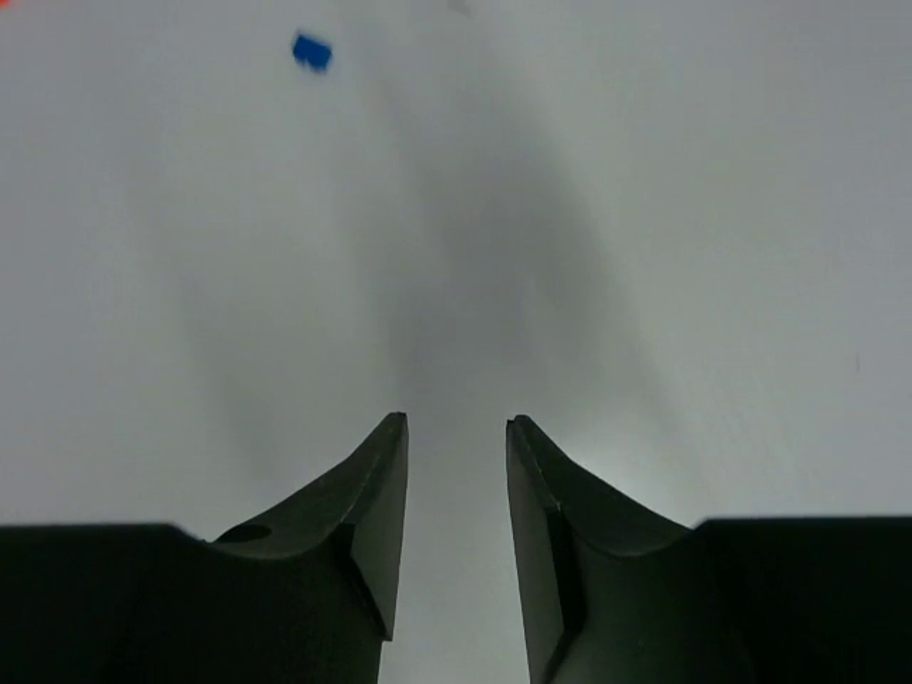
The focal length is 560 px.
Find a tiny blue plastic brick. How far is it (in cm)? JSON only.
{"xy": [311, 53], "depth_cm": 25.3}
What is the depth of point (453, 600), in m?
0.26
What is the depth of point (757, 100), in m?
0.24
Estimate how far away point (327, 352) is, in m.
0.26
